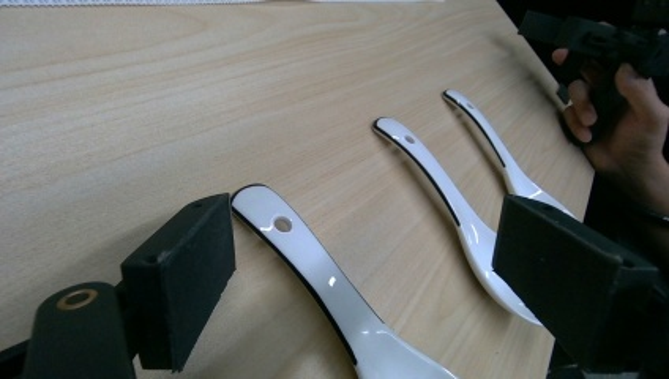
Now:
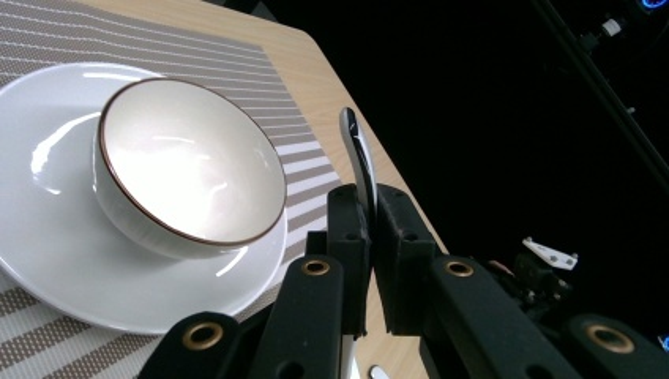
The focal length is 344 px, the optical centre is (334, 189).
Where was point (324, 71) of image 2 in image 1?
out of view
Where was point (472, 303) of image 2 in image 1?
on the gripper
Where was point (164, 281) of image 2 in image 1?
out of view
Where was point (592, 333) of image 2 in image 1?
on the gripper
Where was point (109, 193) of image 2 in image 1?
out of view
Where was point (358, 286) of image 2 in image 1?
on the gripper
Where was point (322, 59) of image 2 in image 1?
out of view
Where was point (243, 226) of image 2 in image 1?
out of view
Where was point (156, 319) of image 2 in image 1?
out of view
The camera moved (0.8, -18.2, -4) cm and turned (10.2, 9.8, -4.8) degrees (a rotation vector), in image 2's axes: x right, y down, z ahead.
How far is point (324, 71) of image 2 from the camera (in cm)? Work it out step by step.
Match in image 1: out of view, so can't triangulate
Estimated depth ≈ 56.0 cm
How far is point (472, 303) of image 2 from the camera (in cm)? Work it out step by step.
Match in image 1: it moves with the camera, so can't triangulate
Estimated depth ≈ 6.0 cm
